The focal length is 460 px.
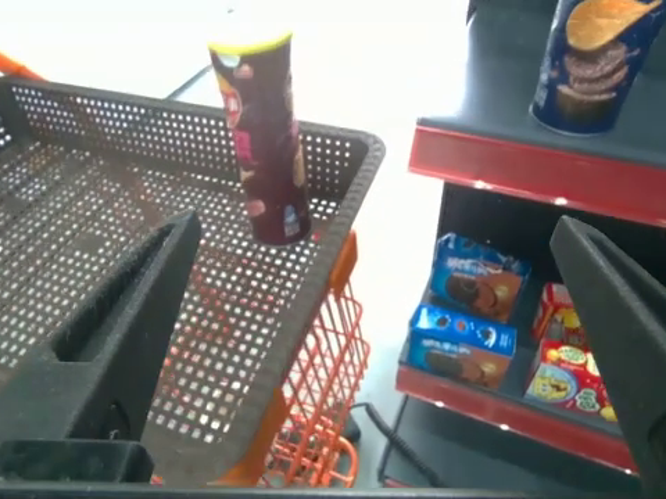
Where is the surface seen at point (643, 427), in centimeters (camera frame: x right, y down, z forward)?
(6.2, 3.6, 8.8)

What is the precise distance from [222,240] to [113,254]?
4.46 inches

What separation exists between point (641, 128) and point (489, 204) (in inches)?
16.12

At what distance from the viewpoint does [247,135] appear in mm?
359

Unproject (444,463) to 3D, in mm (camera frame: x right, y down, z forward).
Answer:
(240, 460, 955)

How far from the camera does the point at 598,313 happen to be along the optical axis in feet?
0.343

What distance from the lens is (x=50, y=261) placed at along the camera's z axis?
0.467 meters

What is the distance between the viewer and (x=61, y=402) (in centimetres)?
7.1

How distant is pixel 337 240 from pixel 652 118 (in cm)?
27.3

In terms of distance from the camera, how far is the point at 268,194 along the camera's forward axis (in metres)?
0.404

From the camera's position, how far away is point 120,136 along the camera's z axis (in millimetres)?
572

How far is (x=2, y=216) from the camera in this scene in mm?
517

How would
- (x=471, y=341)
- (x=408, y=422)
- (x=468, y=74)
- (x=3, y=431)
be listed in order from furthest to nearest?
(x=408, y=422) > (x=471, y=341) > (x=468, y=74) > (x=3, y=431)

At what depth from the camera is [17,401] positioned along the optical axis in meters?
0.071

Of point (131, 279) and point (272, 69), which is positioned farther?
point (272, 69)

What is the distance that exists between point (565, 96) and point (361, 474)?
89.9 cm

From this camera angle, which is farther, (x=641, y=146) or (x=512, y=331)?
(x=512, y=331)
